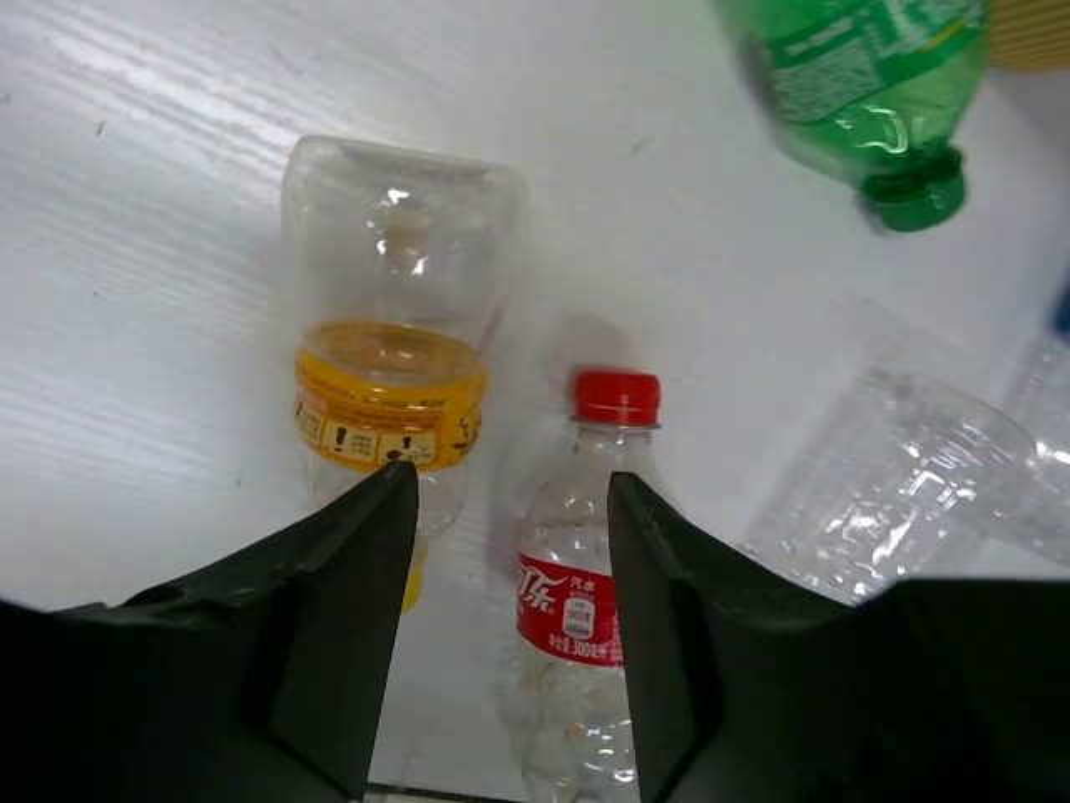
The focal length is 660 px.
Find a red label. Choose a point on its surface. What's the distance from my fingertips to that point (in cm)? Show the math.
Where the fingertips would meet: pixel (508, 481), depth ≈ 14.9 cm
Red label: pixel (565, 606), depth ≈ 21.5 cm
Forward = object depth - fingertip depth = 21.5 - 14.9 = 6.6 cm
Right of the fingertips ≈ 1.6 cm
Down from the fingertips ≈ 4.8 cm
Distance = sqrt(forward^2 + right^2 + down^2) = sqrt(6.6^2 + 1.6^2 + 4.8^2) = 8.3 cm
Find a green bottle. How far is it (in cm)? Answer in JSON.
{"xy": [875, 79], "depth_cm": 19.6}
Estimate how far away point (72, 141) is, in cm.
18.4
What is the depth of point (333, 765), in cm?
9.1
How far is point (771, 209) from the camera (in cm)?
24.6
